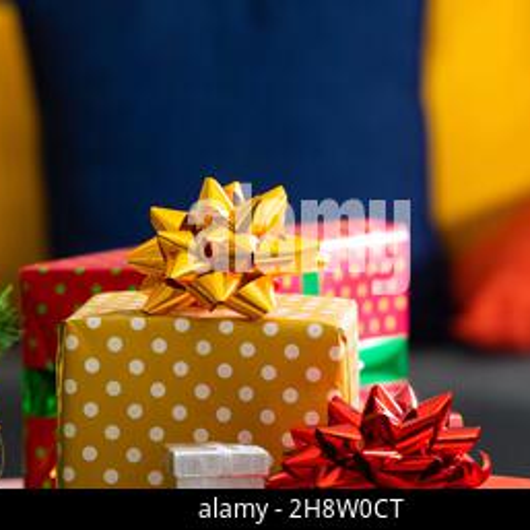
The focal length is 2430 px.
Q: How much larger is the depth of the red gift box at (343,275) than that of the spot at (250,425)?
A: About 0.19 meters.
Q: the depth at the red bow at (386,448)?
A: About 1.14 meters.
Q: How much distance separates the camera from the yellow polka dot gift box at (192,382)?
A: About 1.18 meters.
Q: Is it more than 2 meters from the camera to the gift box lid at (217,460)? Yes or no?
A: No.
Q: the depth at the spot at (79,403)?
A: About 1.19 meters.
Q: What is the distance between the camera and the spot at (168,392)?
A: About 1.18 meters.
